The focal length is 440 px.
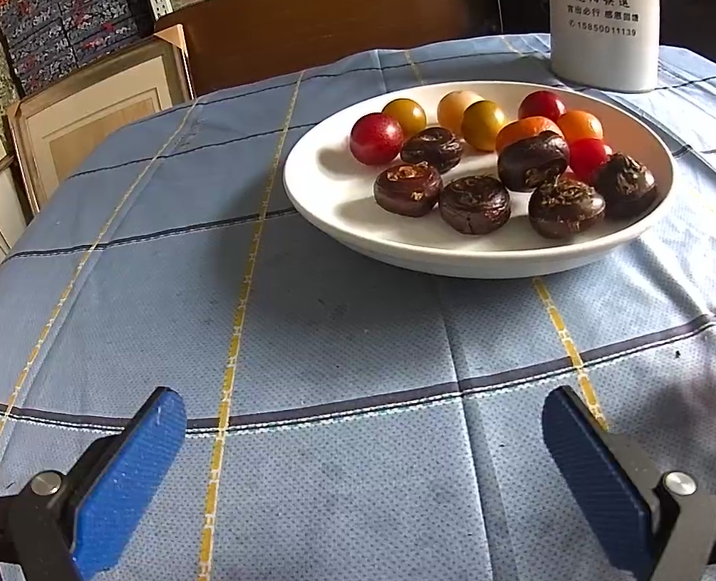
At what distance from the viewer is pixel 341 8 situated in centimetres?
99.5

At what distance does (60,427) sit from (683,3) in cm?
162.1

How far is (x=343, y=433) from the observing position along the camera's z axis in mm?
172

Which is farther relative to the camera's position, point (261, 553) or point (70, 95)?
point (70, 95)

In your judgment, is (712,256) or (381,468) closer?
(381,468)

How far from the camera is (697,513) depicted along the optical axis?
0.053 metres

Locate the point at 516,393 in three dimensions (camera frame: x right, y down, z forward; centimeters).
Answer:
(6.5, 4.3, 17.1)

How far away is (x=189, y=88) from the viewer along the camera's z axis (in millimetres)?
1028

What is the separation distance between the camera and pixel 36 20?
913mm

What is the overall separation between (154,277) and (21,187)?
1.352 meters

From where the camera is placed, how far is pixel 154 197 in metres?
0.364

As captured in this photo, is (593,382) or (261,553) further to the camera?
(593,382)

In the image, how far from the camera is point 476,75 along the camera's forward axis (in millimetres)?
472

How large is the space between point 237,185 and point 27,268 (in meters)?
0.216

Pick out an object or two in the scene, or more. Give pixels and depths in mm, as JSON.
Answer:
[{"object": "light blue checked cloth", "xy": [341, 343], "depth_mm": 208}]

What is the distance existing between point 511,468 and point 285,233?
200mm

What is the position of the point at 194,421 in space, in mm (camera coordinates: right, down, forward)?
(-75, 61, 186)

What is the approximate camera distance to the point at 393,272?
0.239m
